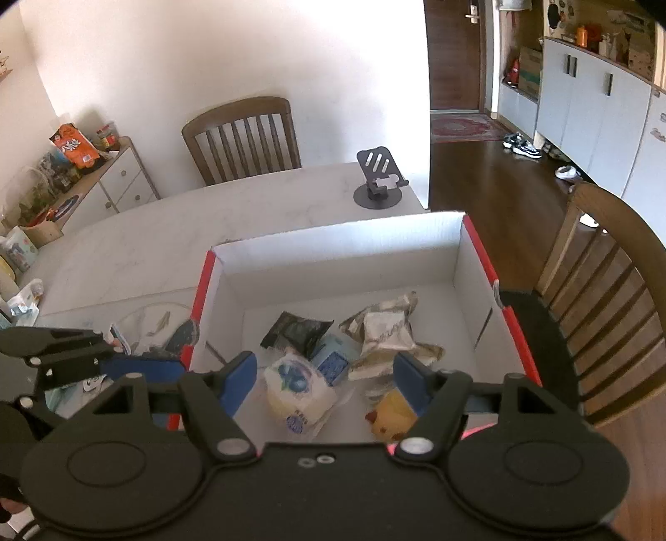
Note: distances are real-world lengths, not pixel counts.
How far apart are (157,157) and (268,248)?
4.076ft

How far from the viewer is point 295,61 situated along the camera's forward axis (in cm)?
98.1

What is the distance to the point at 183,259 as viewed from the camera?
0.499 metres

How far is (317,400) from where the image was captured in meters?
0.253

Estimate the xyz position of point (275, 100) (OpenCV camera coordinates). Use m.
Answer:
(-0.211, -0.638, 1.029)

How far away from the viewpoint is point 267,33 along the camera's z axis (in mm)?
880

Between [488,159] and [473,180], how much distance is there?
14.22 inches

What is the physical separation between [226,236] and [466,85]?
116.37 inches

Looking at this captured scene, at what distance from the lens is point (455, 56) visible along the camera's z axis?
7.211ft

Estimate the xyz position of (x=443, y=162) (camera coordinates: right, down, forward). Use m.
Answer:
(0.783, -0.773, 2.018)

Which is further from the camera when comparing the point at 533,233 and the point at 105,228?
the point at 533,233

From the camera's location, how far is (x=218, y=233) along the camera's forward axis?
52.9 centimetres

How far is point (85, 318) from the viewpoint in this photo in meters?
0.441

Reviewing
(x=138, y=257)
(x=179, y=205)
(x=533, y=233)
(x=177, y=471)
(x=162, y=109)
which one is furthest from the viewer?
(x=533, y=233)

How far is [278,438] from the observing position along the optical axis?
282 millimetres

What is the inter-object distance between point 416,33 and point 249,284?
3.748 feet

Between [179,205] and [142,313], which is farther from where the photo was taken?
[179,205]

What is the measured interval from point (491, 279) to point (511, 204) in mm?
1734

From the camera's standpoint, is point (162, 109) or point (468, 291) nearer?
point (468, 291)

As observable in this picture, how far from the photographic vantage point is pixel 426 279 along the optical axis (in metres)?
0.378

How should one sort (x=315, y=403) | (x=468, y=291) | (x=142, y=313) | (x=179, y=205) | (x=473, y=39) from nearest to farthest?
(x=315, y=403) < (x=468, y=291) < (x=142, y=313) < (x=179, y=205) < (x=473, y=39)

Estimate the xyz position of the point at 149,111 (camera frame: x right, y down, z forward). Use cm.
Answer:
(-77.3, -69.0, 103.0)

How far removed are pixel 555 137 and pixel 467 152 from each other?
739mm
